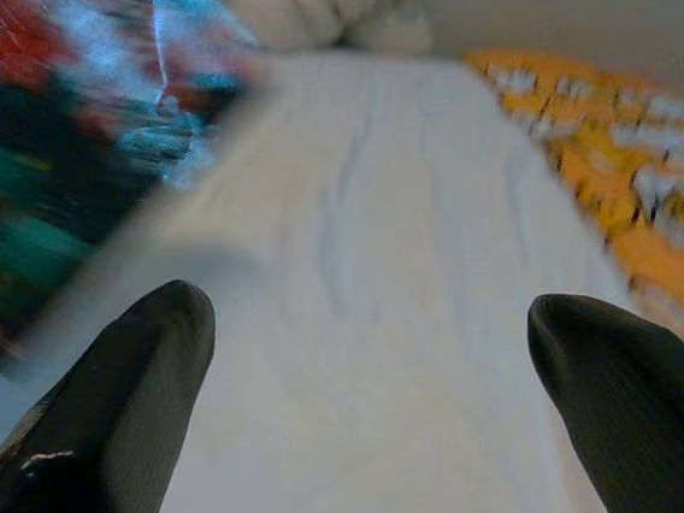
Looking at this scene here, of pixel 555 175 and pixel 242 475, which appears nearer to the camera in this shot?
pixel 242 475

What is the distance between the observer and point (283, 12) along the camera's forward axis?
0.932 meters

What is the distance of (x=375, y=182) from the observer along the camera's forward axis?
0.512m

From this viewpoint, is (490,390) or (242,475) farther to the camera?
(490,390)

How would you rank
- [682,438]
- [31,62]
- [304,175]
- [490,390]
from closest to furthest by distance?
[682,438]
[31,62]
[490,390]
[304,175]

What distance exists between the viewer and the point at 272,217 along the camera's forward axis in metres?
0.428

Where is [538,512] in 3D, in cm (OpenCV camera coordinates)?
(9.5, 12.4, 23.6)

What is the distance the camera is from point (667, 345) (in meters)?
0.073

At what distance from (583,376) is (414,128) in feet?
2.038

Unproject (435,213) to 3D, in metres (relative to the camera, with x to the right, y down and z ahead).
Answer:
(0.089, -0.040, 0.469)

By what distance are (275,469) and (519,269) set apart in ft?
0.861

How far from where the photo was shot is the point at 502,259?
41.4cm

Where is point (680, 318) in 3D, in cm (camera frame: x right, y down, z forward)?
(25.2, 4.6, 36.5)

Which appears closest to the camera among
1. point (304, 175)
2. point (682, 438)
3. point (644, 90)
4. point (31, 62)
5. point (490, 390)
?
point (682, 438)

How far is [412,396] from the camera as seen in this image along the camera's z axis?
283 mm

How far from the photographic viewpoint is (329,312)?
334 mm

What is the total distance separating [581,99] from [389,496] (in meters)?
0.816

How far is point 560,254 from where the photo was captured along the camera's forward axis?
0.430 m

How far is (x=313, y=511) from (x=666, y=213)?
0.465 m

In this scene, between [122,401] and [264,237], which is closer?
[122,401]

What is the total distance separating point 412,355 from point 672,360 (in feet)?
0.806

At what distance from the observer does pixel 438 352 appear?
12.39 inches

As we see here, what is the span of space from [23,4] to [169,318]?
0.633ft
